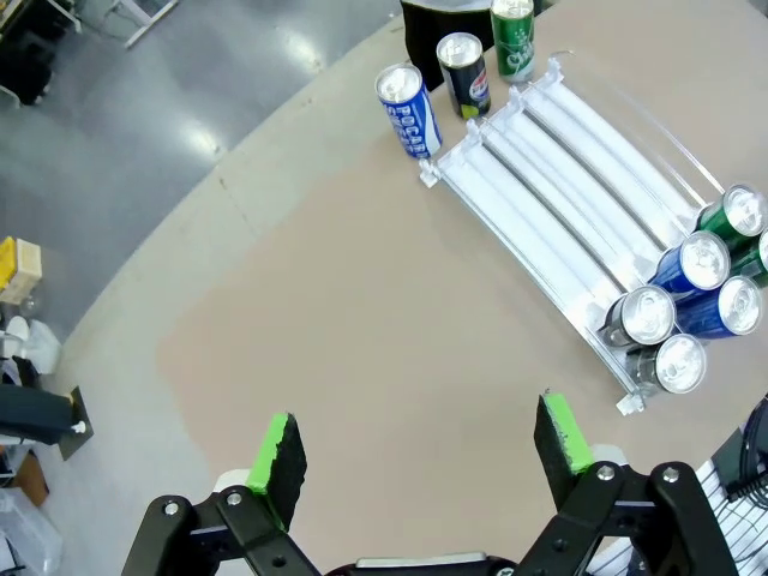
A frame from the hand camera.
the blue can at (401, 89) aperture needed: 1.9in
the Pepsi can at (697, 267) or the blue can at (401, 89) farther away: the blue can
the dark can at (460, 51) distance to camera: 17.1in
